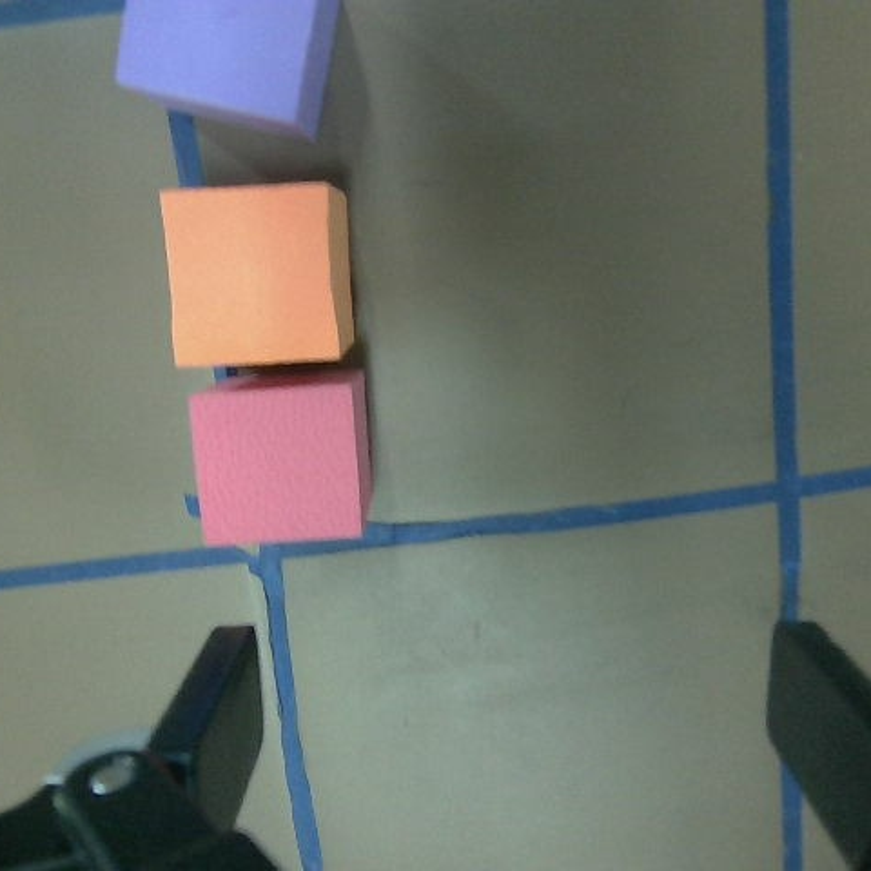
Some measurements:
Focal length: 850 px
The fingertips will meet the orange block at pixel <260, 254> after a gripper-frame move of 3.3 inches left, 2.8 inches up and 6.1 inches forward.
For a straight-on approach to the purple block at pixel <240, 62>, shift the end effector 3.3 inches left and 5.2 inches up.
